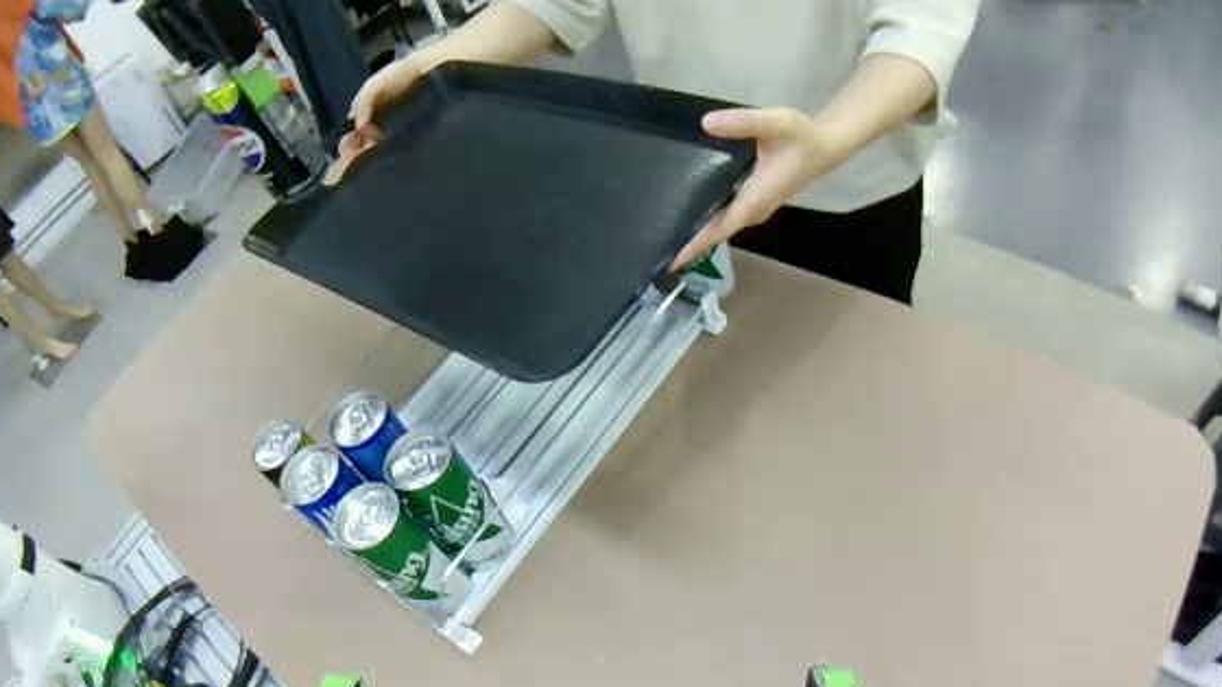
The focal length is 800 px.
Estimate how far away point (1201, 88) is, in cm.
201.6
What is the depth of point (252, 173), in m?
3.009
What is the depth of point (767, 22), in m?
0.661
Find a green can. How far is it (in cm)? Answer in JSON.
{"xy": [374, 528], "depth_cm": 52.1}
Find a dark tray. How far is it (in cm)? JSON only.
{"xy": [524, 199], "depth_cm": 60.3}
